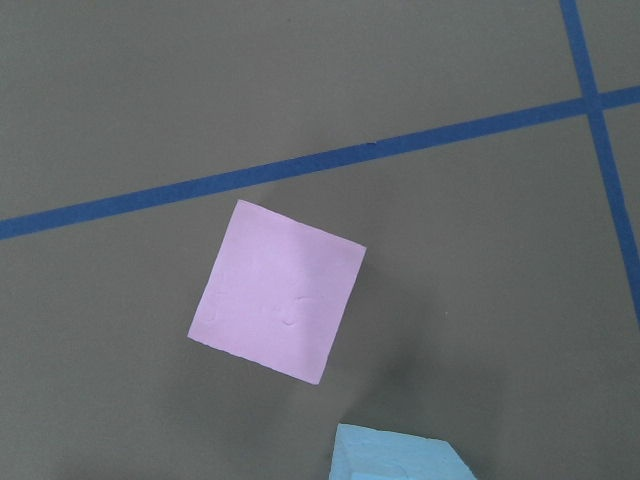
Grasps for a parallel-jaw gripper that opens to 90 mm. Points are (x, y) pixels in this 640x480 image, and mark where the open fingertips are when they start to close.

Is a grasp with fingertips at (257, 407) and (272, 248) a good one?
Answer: No

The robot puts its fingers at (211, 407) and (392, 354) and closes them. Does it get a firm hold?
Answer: No

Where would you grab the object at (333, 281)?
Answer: [[199, 259], [357, 315]]

